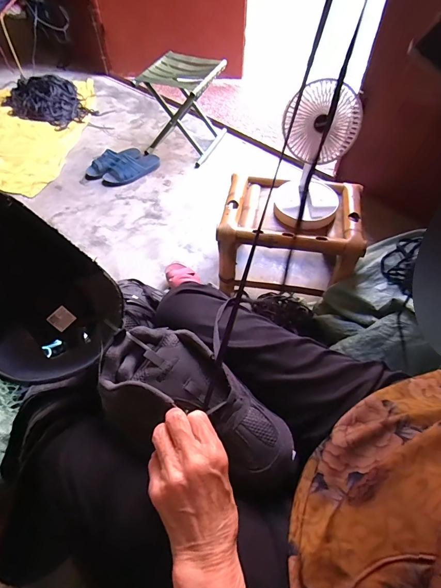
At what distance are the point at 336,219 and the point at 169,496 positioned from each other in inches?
30.19

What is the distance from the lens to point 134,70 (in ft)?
6.50

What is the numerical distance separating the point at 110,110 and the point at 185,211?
0.91 m

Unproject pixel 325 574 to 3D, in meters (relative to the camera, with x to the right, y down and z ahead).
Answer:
(0.087, 0.234, 0.279)

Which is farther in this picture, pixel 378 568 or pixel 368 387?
pixel 368 387

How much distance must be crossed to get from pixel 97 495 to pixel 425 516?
12.15 inches

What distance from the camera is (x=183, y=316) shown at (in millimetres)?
452

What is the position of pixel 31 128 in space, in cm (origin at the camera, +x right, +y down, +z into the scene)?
(-91.4, -79.7, 161.1)

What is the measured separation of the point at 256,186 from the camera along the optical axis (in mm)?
942

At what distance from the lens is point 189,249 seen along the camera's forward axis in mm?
1149

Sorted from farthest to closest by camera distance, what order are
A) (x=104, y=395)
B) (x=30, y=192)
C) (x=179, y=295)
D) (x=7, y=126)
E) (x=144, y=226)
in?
(x=7, y=126) → (x=30, y=192) → (x=144, y=226) → (x=179, y=295) → (x=104, y=395)

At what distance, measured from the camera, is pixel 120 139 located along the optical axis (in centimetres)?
157.9

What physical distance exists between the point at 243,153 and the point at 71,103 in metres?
0.95

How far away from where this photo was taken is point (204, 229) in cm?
117.4

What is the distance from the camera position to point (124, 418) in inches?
14.96

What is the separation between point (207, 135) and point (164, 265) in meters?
0.77

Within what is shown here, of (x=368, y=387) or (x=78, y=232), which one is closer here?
(x=368, y=387)

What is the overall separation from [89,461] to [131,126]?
5.336 feet

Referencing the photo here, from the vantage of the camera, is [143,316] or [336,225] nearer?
[143,316]

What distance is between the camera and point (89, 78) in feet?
6.28

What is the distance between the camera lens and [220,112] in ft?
5.74

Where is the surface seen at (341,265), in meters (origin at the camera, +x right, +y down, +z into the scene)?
(0.304, -0.072, 0.840)

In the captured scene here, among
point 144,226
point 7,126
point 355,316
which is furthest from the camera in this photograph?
point 7,126
